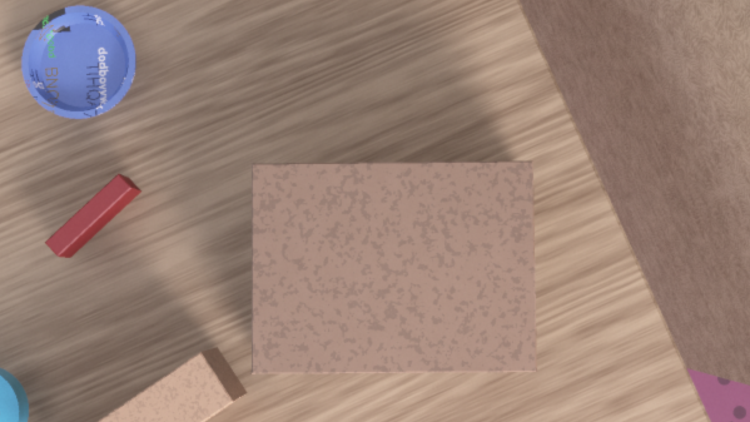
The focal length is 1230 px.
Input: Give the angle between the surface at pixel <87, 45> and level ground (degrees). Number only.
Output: 0
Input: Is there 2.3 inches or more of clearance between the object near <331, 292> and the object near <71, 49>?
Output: Yes
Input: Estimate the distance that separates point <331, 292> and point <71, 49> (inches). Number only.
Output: 9.2
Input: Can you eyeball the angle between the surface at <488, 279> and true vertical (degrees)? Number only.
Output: 90
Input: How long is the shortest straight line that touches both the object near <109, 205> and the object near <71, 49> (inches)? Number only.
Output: 1.6
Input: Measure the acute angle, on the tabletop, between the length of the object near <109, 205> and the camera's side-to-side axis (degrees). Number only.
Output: 43
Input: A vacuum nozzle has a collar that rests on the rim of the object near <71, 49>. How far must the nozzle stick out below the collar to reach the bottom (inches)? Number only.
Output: 0.4
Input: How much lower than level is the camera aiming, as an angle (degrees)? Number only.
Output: 86
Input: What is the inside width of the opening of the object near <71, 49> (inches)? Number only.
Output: 2.4
